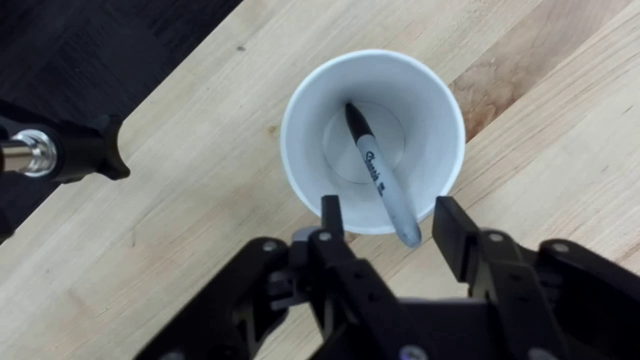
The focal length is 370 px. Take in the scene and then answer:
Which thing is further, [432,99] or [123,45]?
[123,45]

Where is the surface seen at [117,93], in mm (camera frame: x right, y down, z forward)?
(-670, -285, 1199)

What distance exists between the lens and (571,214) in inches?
10.95

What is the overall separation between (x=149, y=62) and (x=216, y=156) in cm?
106.6

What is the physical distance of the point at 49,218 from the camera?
30.9 cm

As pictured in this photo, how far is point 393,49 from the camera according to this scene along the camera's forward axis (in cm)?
27.4

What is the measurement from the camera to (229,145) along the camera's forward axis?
0.953 feet

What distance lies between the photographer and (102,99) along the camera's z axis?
47.47 inches

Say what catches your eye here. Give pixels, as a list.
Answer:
- pen (380, 172)

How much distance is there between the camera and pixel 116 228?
30.5cm

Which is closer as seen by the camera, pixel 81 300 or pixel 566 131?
pixel 566 131

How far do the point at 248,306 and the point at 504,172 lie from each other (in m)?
0.244

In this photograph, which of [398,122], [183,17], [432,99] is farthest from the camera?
[183,17]

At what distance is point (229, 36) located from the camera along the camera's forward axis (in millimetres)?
282

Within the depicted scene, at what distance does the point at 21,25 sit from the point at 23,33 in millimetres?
26

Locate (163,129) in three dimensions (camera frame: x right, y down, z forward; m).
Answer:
(-0.127, -0.041, 0.293)

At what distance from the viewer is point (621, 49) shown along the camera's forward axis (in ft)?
0.864

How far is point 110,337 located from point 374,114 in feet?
0.954
